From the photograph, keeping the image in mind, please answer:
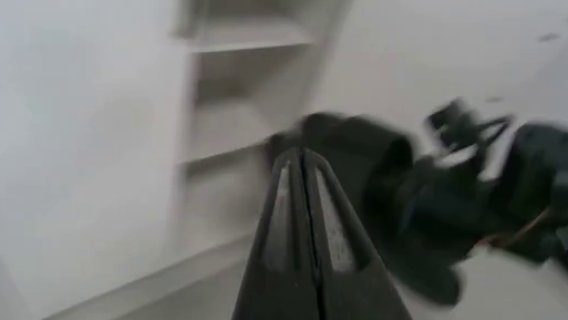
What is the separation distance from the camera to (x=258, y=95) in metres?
0.427

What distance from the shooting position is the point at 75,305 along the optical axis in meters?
0.416

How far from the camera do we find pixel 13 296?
330mm

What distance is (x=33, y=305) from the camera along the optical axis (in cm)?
35.6

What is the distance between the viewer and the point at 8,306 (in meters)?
0.332

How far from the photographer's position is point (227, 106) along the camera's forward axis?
410 millimetres

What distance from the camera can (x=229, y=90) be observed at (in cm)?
39.5
